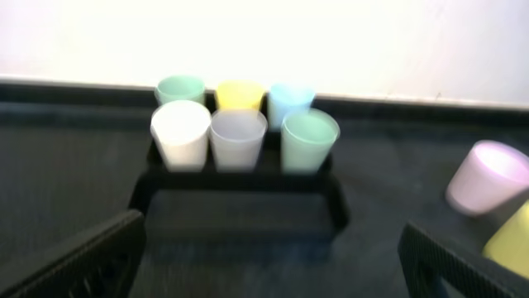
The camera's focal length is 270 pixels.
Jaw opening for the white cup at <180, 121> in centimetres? 6.6 centimeters
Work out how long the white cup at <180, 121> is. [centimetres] 10.2 centimeters
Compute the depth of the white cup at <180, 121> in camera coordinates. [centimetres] 37.1 centimeters
